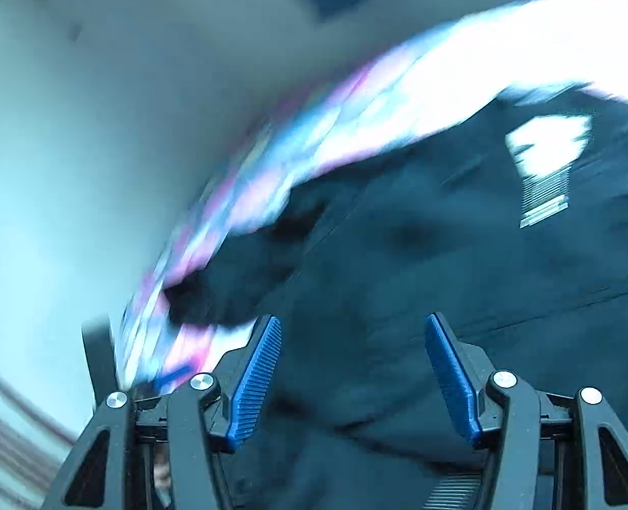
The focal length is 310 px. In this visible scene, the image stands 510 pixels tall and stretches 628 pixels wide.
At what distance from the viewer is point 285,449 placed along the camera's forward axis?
20.7 cm

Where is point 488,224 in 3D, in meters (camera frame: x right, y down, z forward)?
(0.127, -0.022, 0.202)

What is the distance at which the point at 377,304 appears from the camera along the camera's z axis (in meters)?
0.234

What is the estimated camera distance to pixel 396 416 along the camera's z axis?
171 mm

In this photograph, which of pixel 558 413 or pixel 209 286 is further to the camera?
pixel 209 286

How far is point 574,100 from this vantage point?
0.186 meters

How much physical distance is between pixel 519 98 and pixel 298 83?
0.906 meters

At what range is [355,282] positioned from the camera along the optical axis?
264 millimetres

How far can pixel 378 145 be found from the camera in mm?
389

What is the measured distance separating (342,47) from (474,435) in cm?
96.4

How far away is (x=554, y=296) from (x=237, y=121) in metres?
1.239

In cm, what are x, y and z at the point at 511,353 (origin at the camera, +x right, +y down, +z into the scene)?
(10.7, 5.7, 14.2)

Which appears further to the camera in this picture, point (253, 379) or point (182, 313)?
point (182, 313)

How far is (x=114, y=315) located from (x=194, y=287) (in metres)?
0.677

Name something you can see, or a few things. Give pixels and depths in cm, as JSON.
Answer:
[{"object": "jacket", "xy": [527, 282], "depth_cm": 15.7}, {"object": "patterned spread", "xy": [299, 155], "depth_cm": 56.4}]

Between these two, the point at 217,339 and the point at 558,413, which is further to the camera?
the point at 217,339

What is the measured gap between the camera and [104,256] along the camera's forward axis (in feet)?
2.892

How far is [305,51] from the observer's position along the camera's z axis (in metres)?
0.845
